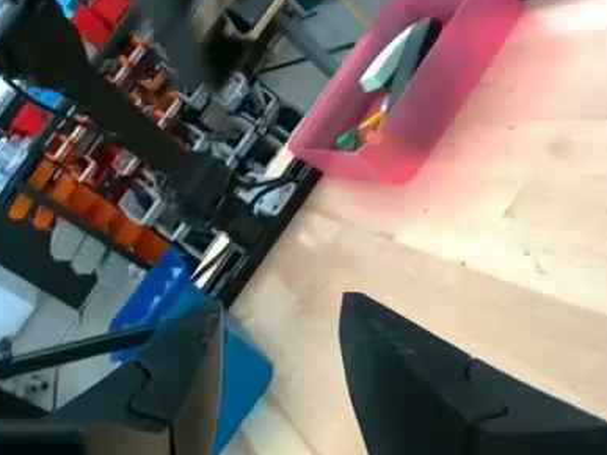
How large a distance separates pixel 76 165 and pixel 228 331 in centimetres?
213.7

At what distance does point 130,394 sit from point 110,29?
2.286m

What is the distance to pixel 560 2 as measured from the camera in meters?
0.528

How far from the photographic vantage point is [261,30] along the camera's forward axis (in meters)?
2.159

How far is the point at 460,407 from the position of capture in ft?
0.212

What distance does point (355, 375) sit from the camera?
0.320 feet

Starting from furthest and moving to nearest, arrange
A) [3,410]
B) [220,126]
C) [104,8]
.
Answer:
[220,126] → [104,8] → [3,410]

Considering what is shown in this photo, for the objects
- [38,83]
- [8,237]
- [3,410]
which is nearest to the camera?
[38,83]

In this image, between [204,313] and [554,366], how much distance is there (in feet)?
0.946

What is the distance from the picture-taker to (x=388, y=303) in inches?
17.95

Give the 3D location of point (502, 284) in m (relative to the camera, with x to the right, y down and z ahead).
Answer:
(0.139, 0.041, 0.383)

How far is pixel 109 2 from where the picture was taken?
2.011m

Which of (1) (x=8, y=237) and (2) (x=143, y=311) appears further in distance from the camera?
(1) (x=8, y=237)

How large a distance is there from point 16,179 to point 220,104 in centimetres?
107.4

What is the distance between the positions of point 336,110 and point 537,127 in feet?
0.932

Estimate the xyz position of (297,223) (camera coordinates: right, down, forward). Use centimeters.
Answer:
(-1.0, -0.5, 67.2)

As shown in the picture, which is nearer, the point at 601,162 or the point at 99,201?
the point at 601,162

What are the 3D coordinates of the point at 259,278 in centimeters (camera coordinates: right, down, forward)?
(-5.9, 6.6, 66.4)

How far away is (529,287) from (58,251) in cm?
261.9

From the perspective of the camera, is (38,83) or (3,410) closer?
(38,83)

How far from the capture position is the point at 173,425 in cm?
5.7

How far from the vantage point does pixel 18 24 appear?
42.6 centimetres

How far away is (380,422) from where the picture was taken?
8.7 cm
